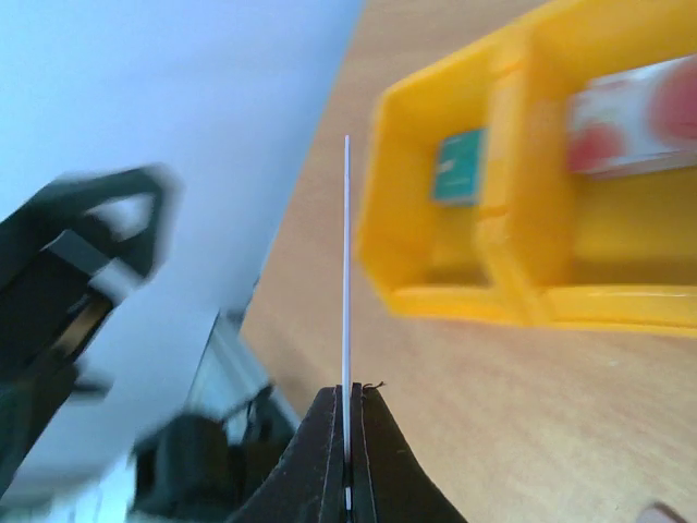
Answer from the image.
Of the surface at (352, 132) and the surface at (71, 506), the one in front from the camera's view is the surface at (71, 506).
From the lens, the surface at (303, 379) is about 47.6cm away.
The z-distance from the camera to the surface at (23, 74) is 47.2cm.
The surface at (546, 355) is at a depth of 27.3cm.
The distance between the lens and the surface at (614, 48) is 24.7cm.
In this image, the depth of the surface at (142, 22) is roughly 51.4cm.
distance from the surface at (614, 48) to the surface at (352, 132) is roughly 31.8cm
